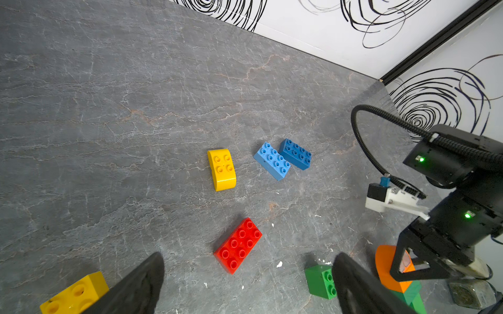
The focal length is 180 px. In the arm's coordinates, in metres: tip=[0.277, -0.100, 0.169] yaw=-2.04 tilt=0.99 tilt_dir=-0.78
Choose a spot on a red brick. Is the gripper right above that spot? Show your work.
Red brick: at (238, 244)
Going straight down, the gripper lands at: (197, 254)
Error right in the image ≈ 0.050 m
Error up in the image ≈ 0.011 m
Image right, in the arm's axes = (cos(yaw), sin(yaw)) = (cos(-2.04), sin(-2.04)) = (-0.452, -0.892)
Image up, in the arm's axes = (-sin(yaw), cos(yaw)) = (0.892, -0.452)
Move = error right * image right + error up * image up = 0.050 * (-0.452, -0.892) + 0.011 * (0.892, -0.452) = (-0.013, -0.050) m
Target = tip + move = (0.277, -0.100) + (-0.013, -0.050) = (0.264, -0.150) m
Distance to move = sqrt((-0.013)^2 + (-0.050)^2) = 0.052 m
Lined up (within 0.02 m)? 0.052 >= 0.02, so no
